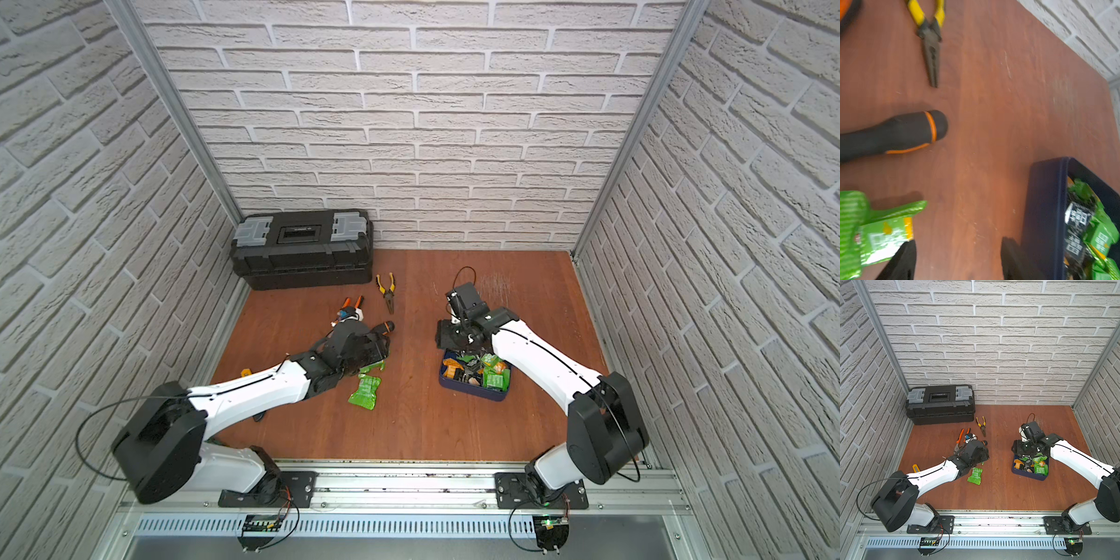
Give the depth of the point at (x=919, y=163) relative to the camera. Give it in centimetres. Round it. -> 18 cm
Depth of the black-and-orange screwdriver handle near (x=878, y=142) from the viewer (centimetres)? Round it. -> 14 cm
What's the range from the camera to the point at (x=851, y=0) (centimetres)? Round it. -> 16 cm
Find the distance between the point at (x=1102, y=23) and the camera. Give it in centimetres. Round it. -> 52 cm
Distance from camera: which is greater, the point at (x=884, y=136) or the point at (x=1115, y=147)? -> The point at (x=1115, y=147)
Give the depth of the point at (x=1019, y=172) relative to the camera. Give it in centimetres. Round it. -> 28 cm
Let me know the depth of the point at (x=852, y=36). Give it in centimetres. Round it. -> 17 cm
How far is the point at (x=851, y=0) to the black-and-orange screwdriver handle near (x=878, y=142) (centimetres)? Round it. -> 14 cm
